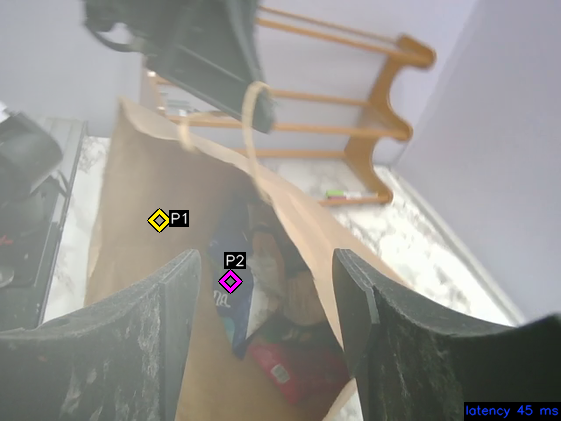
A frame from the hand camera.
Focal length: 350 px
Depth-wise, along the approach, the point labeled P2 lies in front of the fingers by 0.10 m.
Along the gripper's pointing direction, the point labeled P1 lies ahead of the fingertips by 0.13 m.
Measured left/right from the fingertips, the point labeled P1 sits 0.11 m to the left.
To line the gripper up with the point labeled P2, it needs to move 0.05 m to the left.
